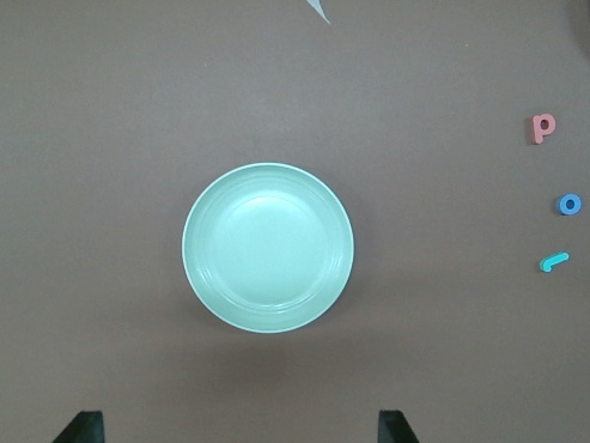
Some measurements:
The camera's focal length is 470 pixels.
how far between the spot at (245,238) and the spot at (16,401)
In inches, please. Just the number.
14.2
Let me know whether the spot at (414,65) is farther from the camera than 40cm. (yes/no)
yes
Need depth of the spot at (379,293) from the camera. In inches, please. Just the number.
22.2
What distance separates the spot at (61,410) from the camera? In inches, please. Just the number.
22.0
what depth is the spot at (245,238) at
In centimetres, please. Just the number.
54.8
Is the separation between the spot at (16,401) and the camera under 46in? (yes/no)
yes
